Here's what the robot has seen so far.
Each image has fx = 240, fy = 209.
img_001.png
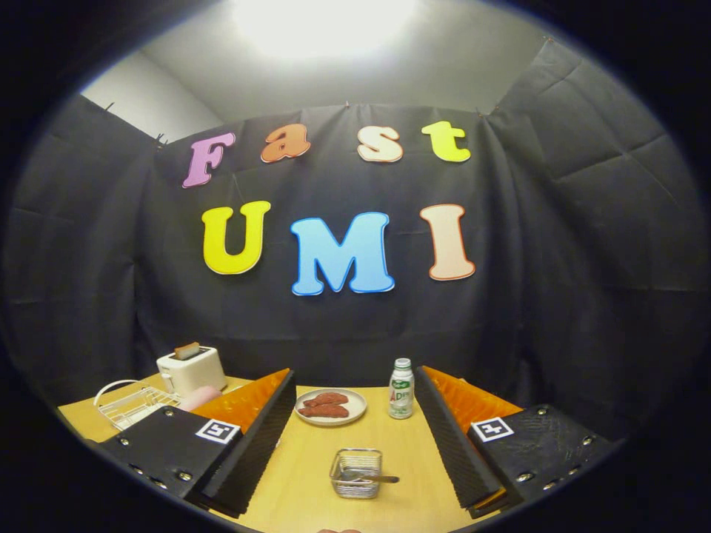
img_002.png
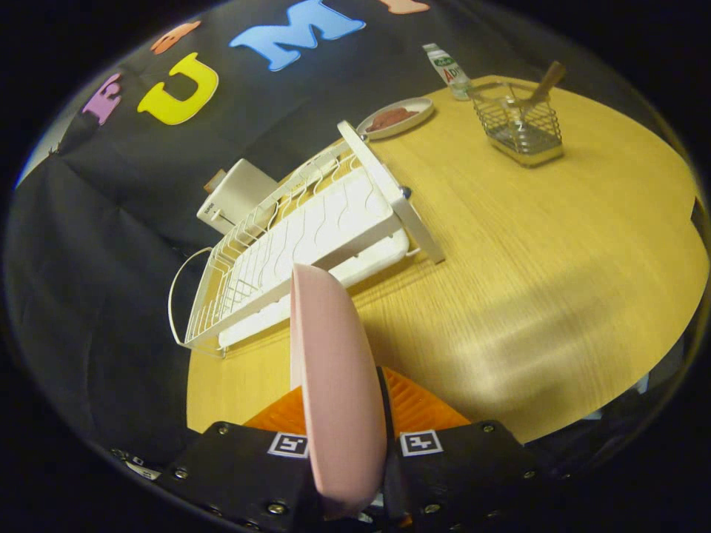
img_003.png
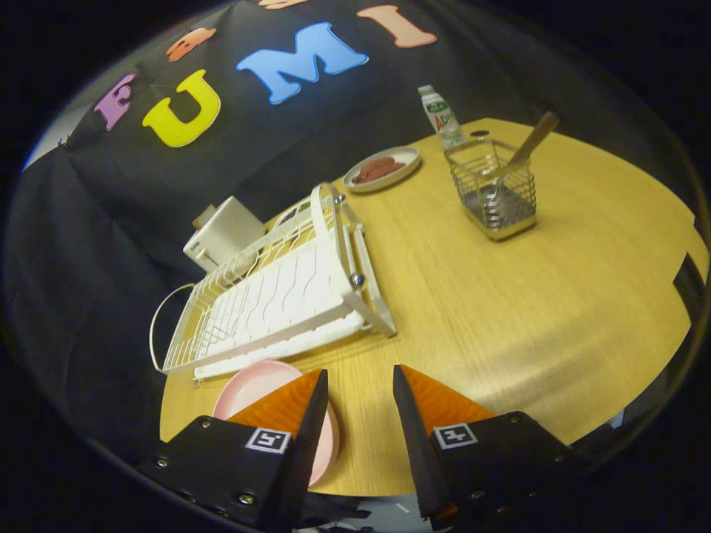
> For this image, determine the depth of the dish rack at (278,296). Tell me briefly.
Close to 0.378m.
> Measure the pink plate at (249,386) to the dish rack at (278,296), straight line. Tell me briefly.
I get 0.173m.
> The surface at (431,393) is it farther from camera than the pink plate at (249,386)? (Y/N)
N
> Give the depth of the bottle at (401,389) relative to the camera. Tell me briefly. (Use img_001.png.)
It's roughly 0.462m from the lens.
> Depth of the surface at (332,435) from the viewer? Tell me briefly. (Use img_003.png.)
Estimated at 0.145m.
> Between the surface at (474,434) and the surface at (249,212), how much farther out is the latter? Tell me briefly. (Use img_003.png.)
Something like 0.555m.
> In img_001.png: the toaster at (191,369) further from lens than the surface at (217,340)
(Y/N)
N
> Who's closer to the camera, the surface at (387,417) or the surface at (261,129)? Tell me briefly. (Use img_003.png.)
The surface at (387,417) is closer.
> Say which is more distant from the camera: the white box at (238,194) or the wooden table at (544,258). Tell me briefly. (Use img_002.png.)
Farther: the white box
